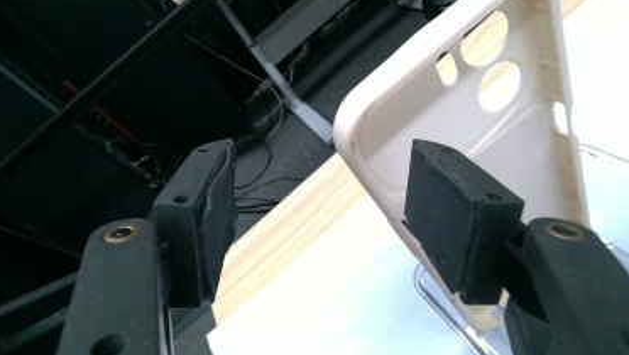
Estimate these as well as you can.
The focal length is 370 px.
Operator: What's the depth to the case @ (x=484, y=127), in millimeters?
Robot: 136 mm or so.
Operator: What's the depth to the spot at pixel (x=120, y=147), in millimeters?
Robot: 1567 mm or so.
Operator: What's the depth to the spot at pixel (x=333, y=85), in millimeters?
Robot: 1630 mm or so.
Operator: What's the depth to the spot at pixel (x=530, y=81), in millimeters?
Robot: 137 mm or so.
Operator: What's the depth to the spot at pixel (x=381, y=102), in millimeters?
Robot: 96 mm or so.
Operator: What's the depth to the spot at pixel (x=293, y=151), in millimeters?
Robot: 1508 mm or so.
